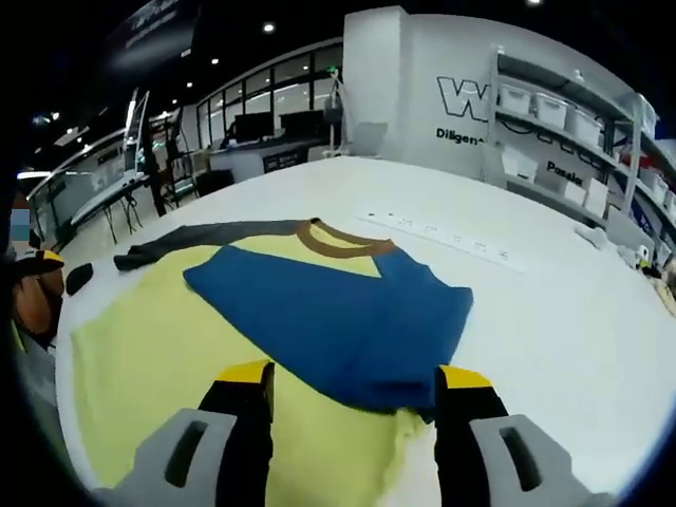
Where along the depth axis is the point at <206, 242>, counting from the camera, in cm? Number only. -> 28.6
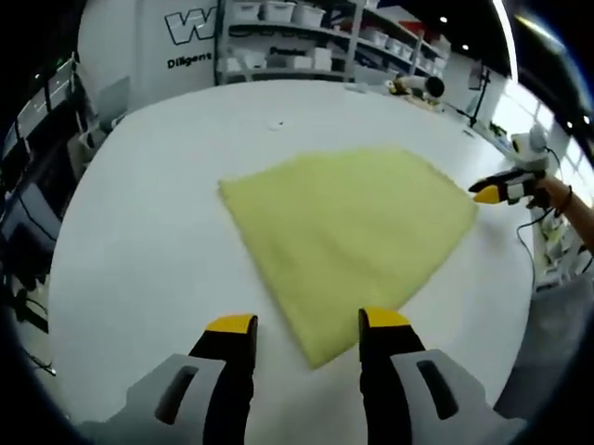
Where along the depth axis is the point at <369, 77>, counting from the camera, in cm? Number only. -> 101.0
